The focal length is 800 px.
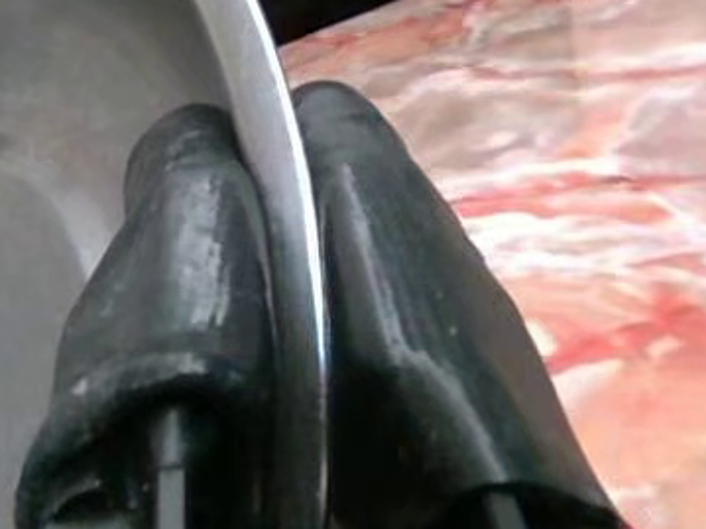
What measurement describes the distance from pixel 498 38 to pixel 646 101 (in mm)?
190

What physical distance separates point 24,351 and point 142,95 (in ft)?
0.153

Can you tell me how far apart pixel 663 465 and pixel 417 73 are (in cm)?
40.4

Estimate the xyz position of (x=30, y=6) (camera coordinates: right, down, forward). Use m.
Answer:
(-0.055, -0.044, 0.130)

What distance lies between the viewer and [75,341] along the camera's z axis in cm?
6.2

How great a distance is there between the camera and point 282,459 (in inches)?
2.59

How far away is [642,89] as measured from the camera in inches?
17.99

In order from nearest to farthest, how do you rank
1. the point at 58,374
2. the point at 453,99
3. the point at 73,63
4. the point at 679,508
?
the point at 58,374, the point at 73,63, the point at 679,508, the point at 453,99

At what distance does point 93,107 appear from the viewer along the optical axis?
0.123 metres

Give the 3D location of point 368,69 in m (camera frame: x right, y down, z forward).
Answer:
(0.011, -0.155, 0.639)

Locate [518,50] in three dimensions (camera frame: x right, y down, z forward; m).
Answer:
(0.112, -0.148, 0.569)

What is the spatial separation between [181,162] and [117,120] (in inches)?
2.12

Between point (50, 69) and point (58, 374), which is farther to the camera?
point (50, 69)

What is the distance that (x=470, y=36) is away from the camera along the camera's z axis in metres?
0.631

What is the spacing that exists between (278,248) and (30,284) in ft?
0.252

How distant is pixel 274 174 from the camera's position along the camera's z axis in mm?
70

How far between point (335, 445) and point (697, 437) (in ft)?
0.706

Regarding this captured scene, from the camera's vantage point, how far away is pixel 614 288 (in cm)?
32.2

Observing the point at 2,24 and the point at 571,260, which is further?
the point at 571,260

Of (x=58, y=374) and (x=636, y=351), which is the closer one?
(x=58, y=374)

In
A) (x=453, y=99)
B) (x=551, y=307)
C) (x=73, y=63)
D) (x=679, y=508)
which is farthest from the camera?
(x=453, y=99)

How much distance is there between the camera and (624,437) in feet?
0.852

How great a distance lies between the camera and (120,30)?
0.378 ft
